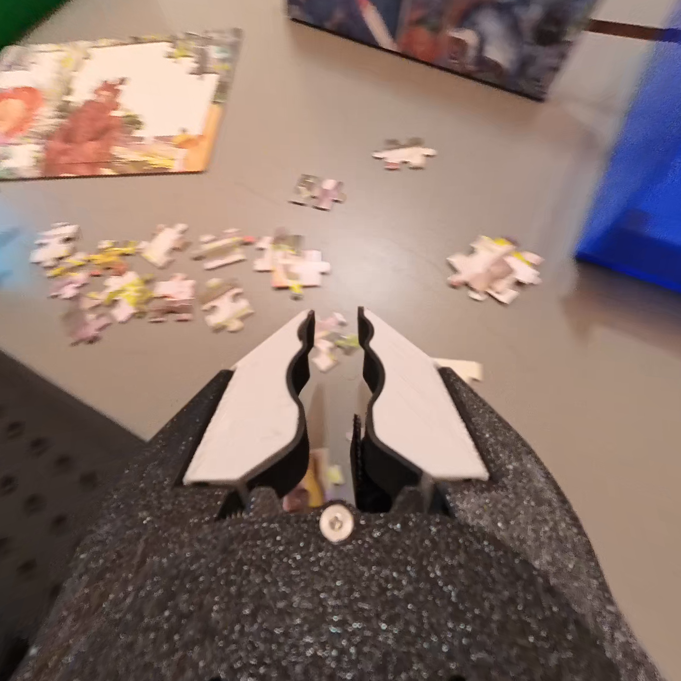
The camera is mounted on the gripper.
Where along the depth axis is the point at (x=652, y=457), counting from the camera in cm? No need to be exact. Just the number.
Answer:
16
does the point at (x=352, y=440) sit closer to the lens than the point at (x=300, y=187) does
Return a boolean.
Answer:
True
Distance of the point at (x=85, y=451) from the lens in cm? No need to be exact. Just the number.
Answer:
17
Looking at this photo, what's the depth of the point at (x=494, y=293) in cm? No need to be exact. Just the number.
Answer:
20
